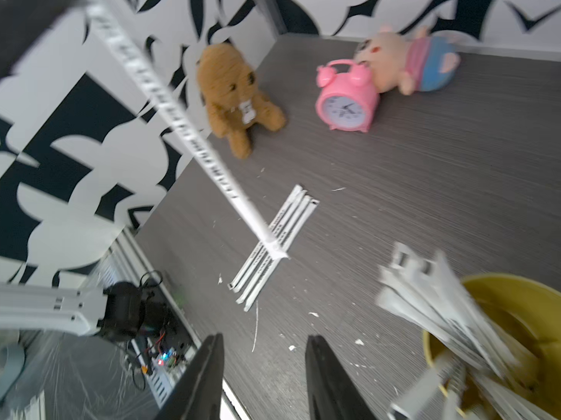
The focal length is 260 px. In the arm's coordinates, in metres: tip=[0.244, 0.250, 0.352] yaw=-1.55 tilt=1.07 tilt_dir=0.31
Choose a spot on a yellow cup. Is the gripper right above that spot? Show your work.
Yellow cup: pixel (535, 306)
Where the gripper would land: (384, 359)
Offset right in the picture ≈ 0.146 m
Offset up in the picture ≈ 0.036 m
Picture right, in the arm's axes = (cos(yaw), sin(yaw)) = (cos(-1.55), sin(-1.55)) = (0.021, -1.000)
Picture up, in the arm's axes = (-sin(yaw), cos(yaw)) = (1.000, 0.021)
Move = offset right * picture right + offset up * picture up = 0.146 * (0.021, -1.000) + 0.036 * (1.000, 0.021) = (0.039, -0.145) m
Target = tip + move = (0.244, 0.250) + (0.039, -0.145) = (0.283, 0.105) m
Length of the move = sqrt(0.039^2 + (-0.145)^2) = 0.150 m
Lined up (within 0.02 m)? 0.150 >= 0.02, so no
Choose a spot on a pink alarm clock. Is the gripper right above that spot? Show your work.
Pink alarm clock: pixel (347, 102)
Where the gripper would land: (384, 359)
Offset right in the picture ≈ 0.026 m, ignoring height (the point only appears left of the landing spot because of the viewpoint)
Offset up in the picture ≈ 0.370 m
Picture right, in the arm's axes = (cos(yaw), sin(yaw)) = (cos(-1.55), sin(-1.55)) = (0.021, -1.000)
Picture up, in the arm's axes = (-sin(yaw), cos(yaw)) = (1.000, 0.021)
Move = offset right * picture right + offset up * picture up = 0.026 * (0.021, -1.000) + 0.370 * (1.000, 0.021) = (0.371, -0.018) m
Target = tip + move = (0.244, 0.250) + (0.371, -0.018) = (0.615, 0.232) m
Length of the move = sqrt(0.371^2 + (-0.018)^2) = 0.371 m
Lined up (within 0.02 m)? 0.371 >= 0.02, so no
